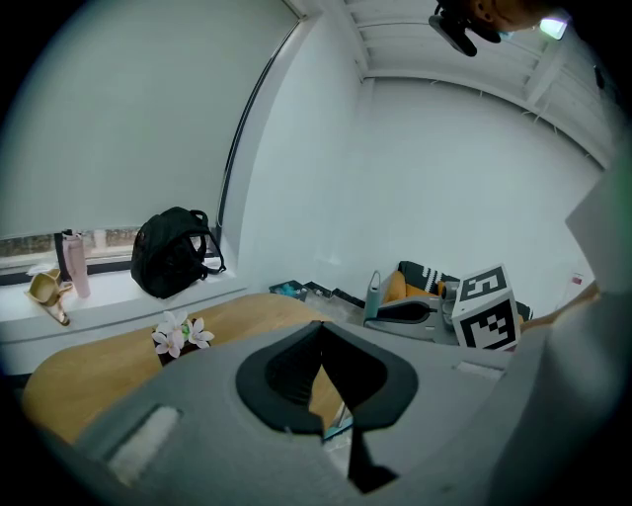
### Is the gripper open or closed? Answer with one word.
Open

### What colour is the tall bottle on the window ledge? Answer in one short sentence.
The bottle is pink.

### Between the handle at <374, 295> and the surface at <363, 210>, which is nearer the lens? Tell me briefly.
The handle at <374, 295> is in front.

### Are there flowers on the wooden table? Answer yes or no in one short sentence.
Yes, there are flowers on the table.

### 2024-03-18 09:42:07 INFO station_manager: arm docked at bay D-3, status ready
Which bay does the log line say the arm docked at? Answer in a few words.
Bay D-3

